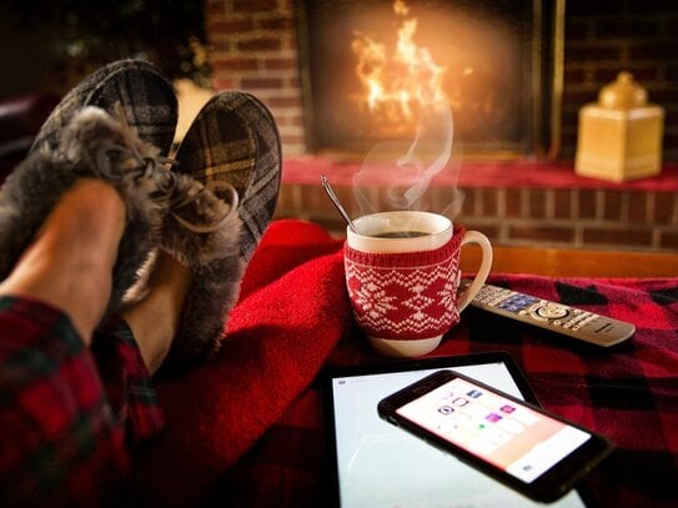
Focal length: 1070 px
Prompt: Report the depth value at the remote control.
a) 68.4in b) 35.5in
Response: b)

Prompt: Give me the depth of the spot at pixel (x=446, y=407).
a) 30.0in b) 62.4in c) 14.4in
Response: a)

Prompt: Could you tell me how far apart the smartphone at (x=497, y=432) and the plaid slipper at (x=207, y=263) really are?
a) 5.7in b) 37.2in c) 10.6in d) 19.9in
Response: c)

